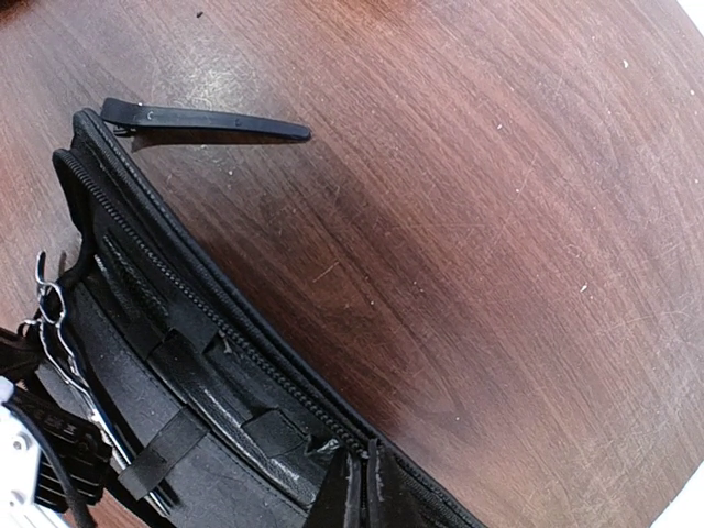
What is the depth value of point (206, 99), in m? No need to be exact. Answer: Looks like 0.18 m.
Next, the distance between point (568, 92) and point (206, 99). Use m. No need to be exact. Answer: Close to 0.22 m.
Looking at this photo, what's the depth of point (568, 92), in m? No need to be exact. Answer: Approximately 0.19 m.
What's the camera's distance to point (512, 272), in m? No need to be exact. Answer: Approximately 0.19 m.
What distance separates point (270, 105) from the camera, in m? No need to be exact. Answer: Depth: 0.18 m.
Taking 0.43 m as the threshold, is point (228, 180) beyond it from the camera? Answer: No
